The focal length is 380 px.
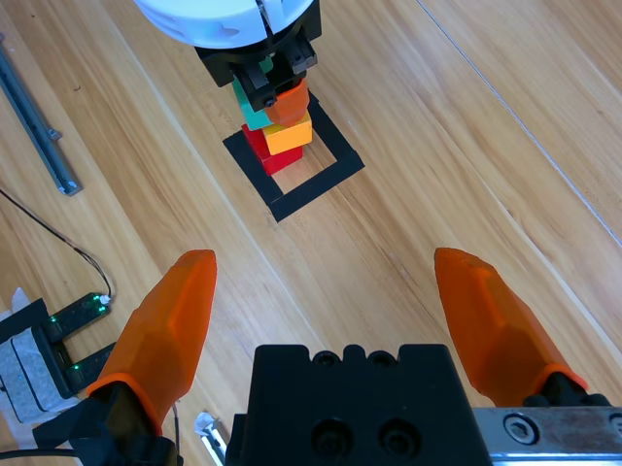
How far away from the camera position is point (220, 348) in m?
0.35

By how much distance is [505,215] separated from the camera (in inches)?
14.30

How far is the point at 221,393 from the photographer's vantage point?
1.125 feet

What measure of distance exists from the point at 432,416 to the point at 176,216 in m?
0.34

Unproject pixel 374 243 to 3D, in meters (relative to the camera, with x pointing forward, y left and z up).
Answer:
(0.362, -0.060, -0.002)

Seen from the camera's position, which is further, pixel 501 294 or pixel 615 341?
pixel 615 341

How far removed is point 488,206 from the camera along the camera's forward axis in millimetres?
365

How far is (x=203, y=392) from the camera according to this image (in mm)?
343

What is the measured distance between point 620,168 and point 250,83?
1.231 ft

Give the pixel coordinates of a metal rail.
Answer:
(38, 122)

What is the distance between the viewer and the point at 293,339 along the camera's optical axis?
0.35 meters

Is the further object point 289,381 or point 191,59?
point 191,59

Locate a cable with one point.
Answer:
(86,256)

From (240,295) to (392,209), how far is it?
0.17 metres

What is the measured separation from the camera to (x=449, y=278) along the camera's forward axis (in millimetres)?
131

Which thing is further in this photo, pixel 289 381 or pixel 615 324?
pixel 615 324

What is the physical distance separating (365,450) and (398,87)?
0.39 m

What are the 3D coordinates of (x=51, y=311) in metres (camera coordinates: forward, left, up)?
(0.358, 0.246, -0.067)

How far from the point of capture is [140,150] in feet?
1.25
